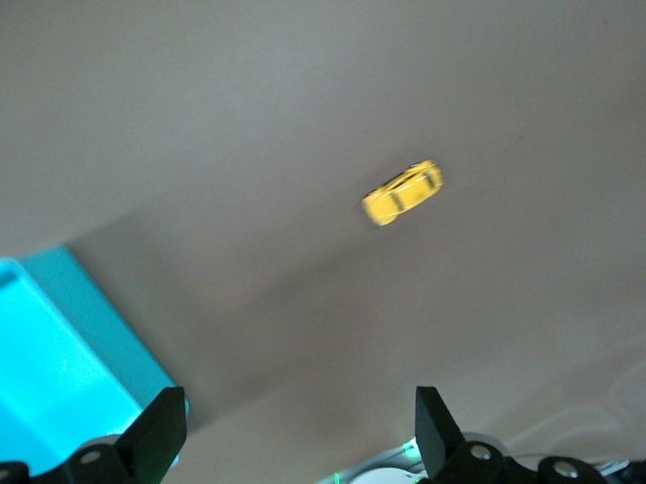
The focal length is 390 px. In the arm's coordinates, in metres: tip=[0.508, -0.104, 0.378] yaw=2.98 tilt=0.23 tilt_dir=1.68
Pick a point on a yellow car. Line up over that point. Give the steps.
Yellow car: pixel (418, 182)
Going straight down, the gripper lands at: (300, 206)
Error right in the picture ≈ 0.150 m
Error up in the picture ≈ 0.035 m
Picture right, in the arm's axes = (cos(yaw), sin(yaw)) = (cos(2.98), sin(2.98)) = (-0.987, 0.161)
Picture up, in the arm's axes = (-sin(yaw), cos(yaw)) = (-0.161, -0.987)
Move = error right × picture right + error up × picture up = 0.150 × (-0.987, 0.161) + 0.035 × (-0.161, -0.987) = (-0.154, -0.010) m
Target = tip + move = (0.508, -0.104) + (-0.154, -0.010) = (0.354, -0.114) m
Distance to move = √((-0.154)² + (-0.010)²) = 0.154 m
Lined up before the move (within 0.02 m)? 0.154 ≥ 0.02, so no
